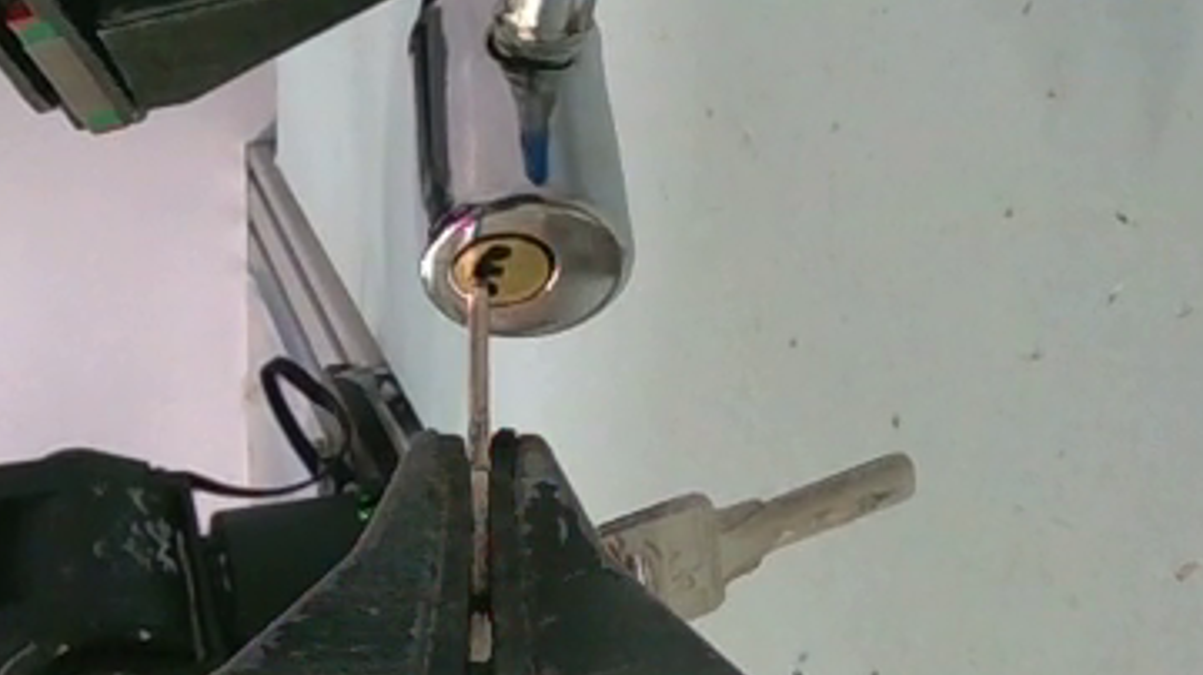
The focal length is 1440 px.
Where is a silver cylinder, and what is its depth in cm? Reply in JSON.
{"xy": [526, 188], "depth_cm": 14.7}
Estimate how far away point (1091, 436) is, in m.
0.189
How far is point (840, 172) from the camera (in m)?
0.239
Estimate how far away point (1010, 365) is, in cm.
20.3
